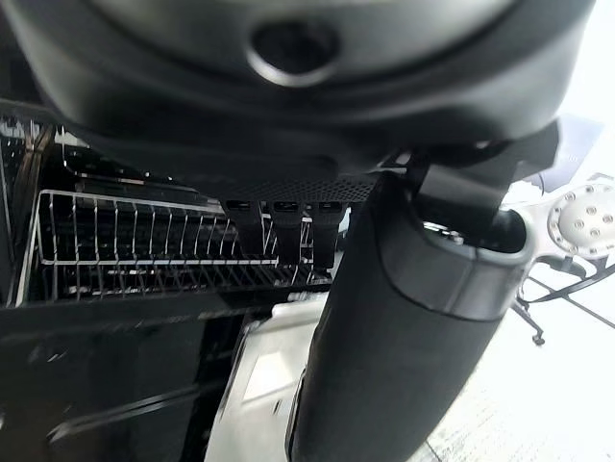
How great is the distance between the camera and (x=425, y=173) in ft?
0.204

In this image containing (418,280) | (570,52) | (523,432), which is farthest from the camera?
(523,432)

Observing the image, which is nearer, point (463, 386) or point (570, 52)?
point (570, 52)

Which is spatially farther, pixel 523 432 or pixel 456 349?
pixel 523 432

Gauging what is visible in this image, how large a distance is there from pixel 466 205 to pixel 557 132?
0.023 metres

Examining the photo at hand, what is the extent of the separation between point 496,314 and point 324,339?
0.155 ft

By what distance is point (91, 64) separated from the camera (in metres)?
0.047

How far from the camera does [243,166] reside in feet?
0.209

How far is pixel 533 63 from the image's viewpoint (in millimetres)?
46

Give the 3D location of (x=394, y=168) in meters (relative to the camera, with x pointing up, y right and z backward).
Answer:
(0.017, 0.017, -0.067)

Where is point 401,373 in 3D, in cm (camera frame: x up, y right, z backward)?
(-3.3, 2.0, -7.3)

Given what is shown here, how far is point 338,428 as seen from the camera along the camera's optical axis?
8.6 cm

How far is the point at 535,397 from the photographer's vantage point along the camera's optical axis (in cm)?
95.5

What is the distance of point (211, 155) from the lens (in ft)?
0.198

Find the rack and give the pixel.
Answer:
(145, 250)

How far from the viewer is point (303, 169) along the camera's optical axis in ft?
0.212

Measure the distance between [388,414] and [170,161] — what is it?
82 mm

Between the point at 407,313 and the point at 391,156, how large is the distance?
0.118ft
